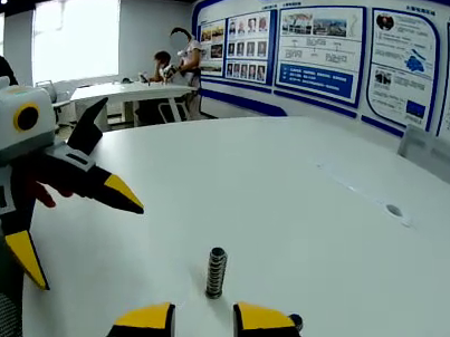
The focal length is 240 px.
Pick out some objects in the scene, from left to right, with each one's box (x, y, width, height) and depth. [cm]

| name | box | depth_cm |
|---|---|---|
| white table | [70, 81, 121, 51] | 175.8 |
| blue white display board | [199, 20, 27, 57] | 351.5 |
| metal spring | [205, 247, 23, 52] | 18.3 |
| blue white display board | [226, 11, 46, 73] | 283.4 |
| blue white display board | [276, 7, 89, 99] | 194.9 |
| white plastic strip | [317, 164, 94, 64] | 36.0 |

